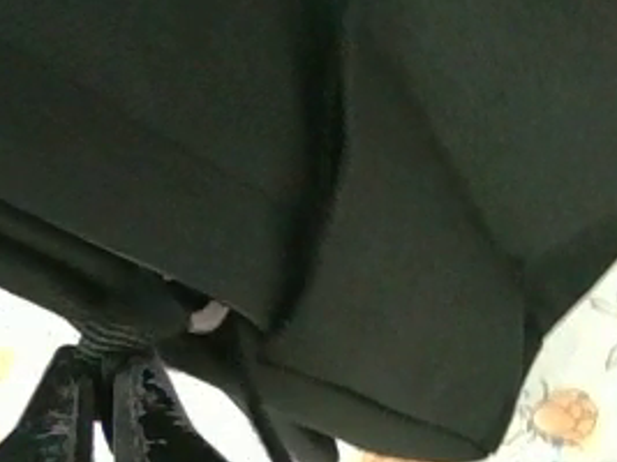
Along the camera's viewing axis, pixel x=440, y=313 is 24 centimeters out.
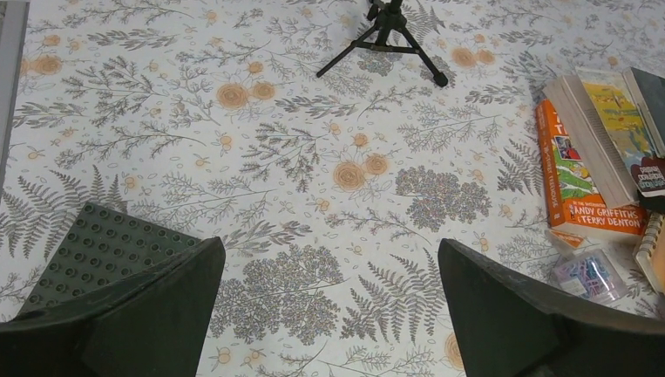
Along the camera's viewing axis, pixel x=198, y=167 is 44 centimeters out.
